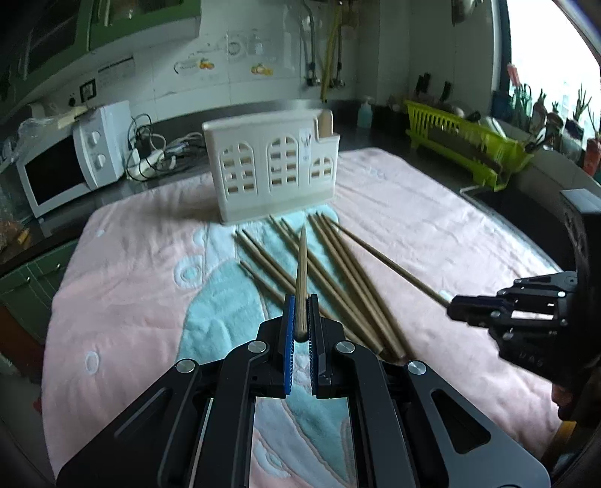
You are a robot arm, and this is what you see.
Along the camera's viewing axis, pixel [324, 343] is 8.3 centimetres out.
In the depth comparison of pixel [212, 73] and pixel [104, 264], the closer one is pixel [104, 264].
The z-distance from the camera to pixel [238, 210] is 31.9 centimetres.
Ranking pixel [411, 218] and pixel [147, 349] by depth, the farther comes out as pixel [411, 218].
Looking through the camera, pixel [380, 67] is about 82.3 centimetres away.
